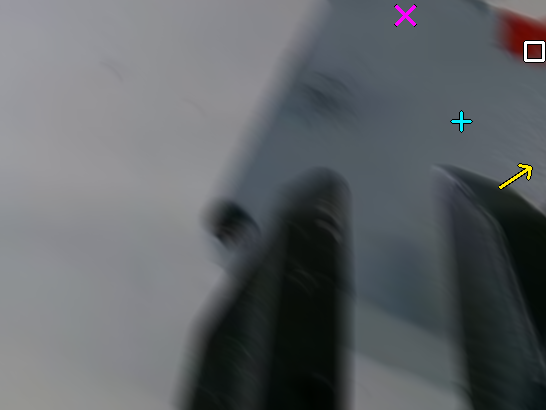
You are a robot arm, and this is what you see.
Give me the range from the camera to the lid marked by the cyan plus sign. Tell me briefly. Close to 123 mm.
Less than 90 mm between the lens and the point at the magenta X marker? No.
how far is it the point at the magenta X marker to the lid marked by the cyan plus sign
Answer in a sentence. It comes to 28 mm.
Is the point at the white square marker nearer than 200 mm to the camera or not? Yes.
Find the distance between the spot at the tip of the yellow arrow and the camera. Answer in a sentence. That's 119 mm.
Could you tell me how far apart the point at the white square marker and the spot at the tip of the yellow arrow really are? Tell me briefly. About 27 mm, straight-line.
